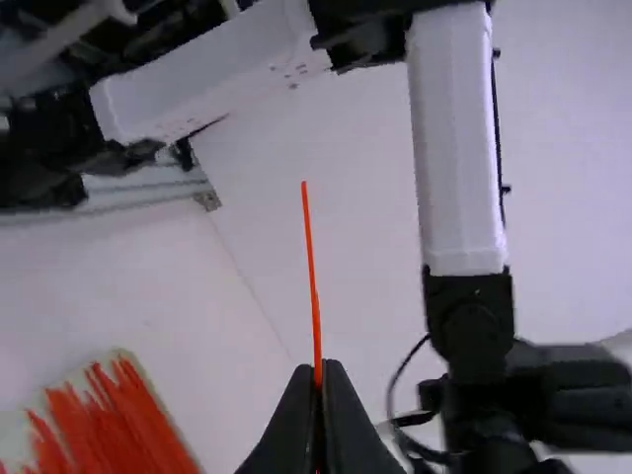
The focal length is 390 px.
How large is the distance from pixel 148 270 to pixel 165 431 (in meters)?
0.231

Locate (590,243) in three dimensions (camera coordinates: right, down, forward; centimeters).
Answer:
(52.5, 0.4, 73.8)

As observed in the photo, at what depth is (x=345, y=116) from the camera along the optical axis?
0.763m

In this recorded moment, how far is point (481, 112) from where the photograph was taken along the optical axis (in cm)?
25.1

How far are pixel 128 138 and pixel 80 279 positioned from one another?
230 mm

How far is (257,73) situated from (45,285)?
32.8 cm

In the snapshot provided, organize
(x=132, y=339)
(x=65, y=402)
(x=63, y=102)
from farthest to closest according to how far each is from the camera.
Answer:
(x=132, y=339) > (x=65, y=402) > (x=63, y=102)

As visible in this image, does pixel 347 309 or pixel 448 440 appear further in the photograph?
pixel 347 309

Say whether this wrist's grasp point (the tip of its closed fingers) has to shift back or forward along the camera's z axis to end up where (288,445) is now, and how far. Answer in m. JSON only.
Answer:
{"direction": "back", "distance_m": 0.037}

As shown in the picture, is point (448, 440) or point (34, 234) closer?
point (448, 440)

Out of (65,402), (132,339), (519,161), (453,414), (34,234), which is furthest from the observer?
(519,161)

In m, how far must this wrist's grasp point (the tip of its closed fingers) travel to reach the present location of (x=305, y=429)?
0.031

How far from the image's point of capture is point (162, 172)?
679mm

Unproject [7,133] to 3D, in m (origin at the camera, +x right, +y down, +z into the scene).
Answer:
(-0.263, -0.091, 0.325)

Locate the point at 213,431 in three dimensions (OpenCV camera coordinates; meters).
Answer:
(-0.148, 0.271, 0.550)

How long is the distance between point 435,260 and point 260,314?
0.643 meters

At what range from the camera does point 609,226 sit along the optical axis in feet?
2.381

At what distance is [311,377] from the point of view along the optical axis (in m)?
0.084

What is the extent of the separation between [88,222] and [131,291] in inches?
4.26

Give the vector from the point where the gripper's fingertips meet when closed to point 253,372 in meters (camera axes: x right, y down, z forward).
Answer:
(-0.119, 0.209, 0.623)

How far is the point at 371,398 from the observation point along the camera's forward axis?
87.9cm

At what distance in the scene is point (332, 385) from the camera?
0.079m

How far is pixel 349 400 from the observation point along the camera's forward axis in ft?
0.236

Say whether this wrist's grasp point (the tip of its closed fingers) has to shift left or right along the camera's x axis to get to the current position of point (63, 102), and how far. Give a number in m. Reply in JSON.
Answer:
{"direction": "left", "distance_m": 0.206}

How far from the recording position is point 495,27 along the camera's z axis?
2.251 feet

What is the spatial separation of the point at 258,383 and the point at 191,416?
8.15 inches
